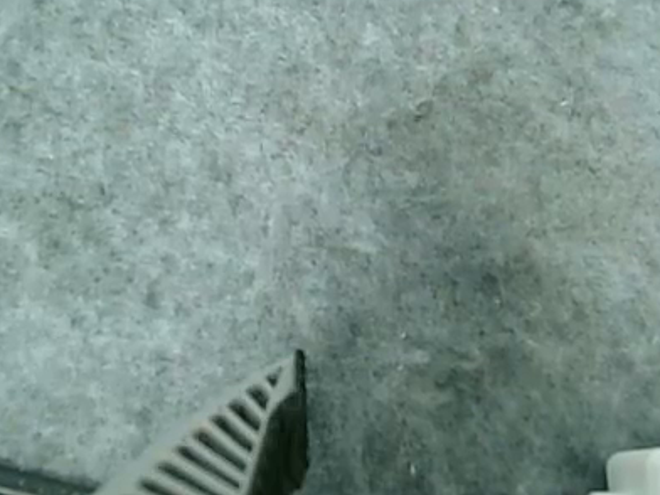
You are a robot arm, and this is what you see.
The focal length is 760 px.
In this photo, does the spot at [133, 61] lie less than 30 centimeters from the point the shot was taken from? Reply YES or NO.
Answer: YES
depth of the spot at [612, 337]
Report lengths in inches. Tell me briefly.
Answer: The spot at [612, 337] sits 6.8 inches from the camera.
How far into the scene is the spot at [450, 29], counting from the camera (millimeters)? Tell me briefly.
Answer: Measured from the camera, the spot at [450, 29] is 192 millimeters away.
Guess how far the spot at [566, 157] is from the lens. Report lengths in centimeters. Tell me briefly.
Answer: The camera sees the spot at [566, 157] at a depth of 18.6 centimeters.
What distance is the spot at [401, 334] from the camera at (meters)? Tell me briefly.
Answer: The z-distance from the camera to the spot at [401, 334] is 0.164 meters.
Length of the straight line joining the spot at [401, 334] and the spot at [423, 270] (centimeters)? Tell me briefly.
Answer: The distance of the spot at [401, 334] from the spot at [423, 270] is about 1.6 centimeters.
